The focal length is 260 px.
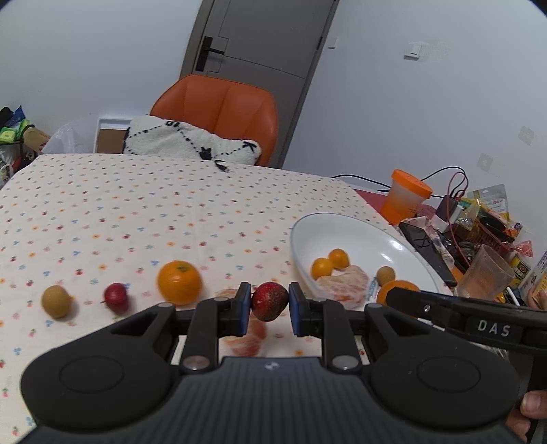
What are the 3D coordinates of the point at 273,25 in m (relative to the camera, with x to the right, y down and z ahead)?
(0.007, -1.330, 1.282)

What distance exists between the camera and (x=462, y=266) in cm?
44.8

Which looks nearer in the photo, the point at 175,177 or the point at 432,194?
the point at 175,177

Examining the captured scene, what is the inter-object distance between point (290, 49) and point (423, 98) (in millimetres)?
1019

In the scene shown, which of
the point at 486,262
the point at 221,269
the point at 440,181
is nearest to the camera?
the point at 221,269

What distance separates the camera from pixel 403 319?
0.263ft

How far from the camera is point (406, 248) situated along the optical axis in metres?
0.340

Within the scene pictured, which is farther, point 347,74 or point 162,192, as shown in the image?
point 347,74

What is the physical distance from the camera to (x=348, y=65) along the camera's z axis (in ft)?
4.105

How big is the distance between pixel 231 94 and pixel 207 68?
0.733 meters

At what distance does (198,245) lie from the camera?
278mm

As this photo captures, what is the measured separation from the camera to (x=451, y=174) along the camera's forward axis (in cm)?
78.0

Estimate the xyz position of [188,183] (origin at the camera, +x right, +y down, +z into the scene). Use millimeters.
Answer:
(-136, -73, 394)

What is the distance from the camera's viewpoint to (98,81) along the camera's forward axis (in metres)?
1.099

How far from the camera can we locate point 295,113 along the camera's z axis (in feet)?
5.701

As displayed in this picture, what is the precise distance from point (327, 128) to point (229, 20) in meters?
0.954

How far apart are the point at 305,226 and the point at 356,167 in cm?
106.5

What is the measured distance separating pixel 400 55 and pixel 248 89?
0.789m

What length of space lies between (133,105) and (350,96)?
4.345 feet

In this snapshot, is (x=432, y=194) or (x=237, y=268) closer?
(x=237, y=268)

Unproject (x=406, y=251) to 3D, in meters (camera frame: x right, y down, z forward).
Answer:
(0.198, 0.034, 0.338)

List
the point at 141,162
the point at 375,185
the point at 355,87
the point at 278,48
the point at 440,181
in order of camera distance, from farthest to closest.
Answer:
the point at 278,48, the point at 355,87, the point at 375,185, the point at 440,181, the point at 141,162

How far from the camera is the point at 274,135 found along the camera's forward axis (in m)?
0.833
